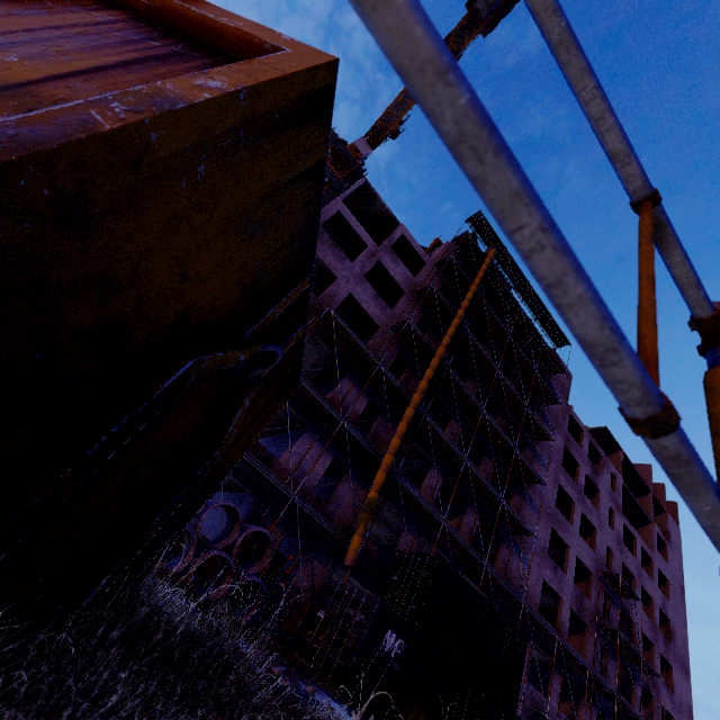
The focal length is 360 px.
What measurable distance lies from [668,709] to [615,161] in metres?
51.6

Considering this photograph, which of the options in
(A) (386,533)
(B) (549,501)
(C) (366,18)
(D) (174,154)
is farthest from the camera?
(B) (549,501)

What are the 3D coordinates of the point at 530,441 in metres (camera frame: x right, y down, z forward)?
(13.96, 6.68, 29.48)

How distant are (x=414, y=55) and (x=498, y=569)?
28.1m

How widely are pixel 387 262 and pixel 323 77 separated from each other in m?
24.2

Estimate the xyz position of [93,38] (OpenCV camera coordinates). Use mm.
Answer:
(-723, -873, 979)

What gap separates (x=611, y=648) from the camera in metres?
28.8

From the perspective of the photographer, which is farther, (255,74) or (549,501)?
(549,501)

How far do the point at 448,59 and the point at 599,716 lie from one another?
1651 inches

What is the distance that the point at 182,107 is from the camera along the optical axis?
705mm

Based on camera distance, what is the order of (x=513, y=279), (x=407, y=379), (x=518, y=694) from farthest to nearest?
1. (x=513, y=279)
2. (x=407, y=379)
3. (x=518, y=694)

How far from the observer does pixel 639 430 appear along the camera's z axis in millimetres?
329

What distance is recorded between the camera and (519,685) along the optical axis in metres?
14.2

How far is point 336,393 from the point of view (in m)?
19.1

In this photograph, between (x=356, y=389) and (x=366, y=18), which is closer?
(x=366, y=18)

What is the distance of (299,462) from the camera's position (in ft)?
54.1

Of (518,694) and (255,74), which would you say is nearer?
(255,74)

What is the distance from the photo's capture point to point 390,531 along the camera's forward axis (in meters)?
23.8

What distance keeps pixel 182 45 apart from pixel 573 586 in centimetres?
3658

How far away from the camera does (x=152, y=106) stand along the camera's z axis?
0.68 m

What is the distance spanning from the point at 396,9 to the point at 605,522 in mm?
43552

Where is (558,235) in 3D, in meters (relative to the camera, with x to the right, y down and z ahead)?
(0.15, -0.09, 0.27)

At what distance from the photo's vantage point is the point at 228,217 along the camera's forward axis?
3.24 ft
